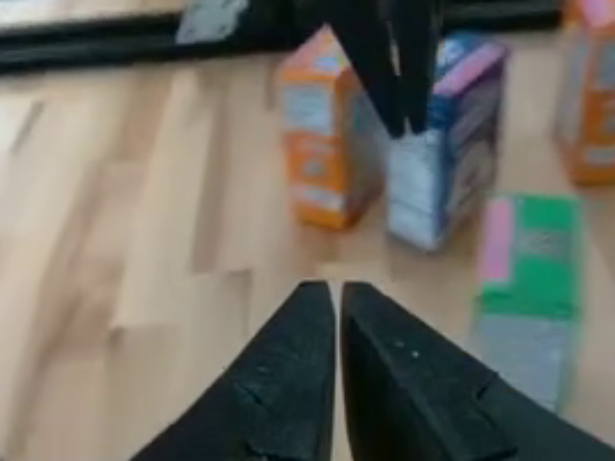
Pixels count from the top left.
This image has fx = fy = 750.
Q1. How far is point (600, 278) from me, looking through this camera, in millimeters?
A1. About 468 mm from the camera.

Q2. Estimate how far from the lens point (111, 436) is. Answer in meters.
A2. Close to 0.412 m.

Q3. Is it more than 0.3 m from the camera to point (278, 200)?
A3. Yes

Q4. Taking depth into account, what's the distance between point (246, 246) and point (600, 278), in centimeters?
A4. They're about 22.7 cm apart.

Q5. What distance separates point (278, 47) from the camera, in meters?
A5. I'd estimate 0.702 m.

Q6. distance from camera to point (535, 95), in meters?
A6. Roughly 0.614 m.

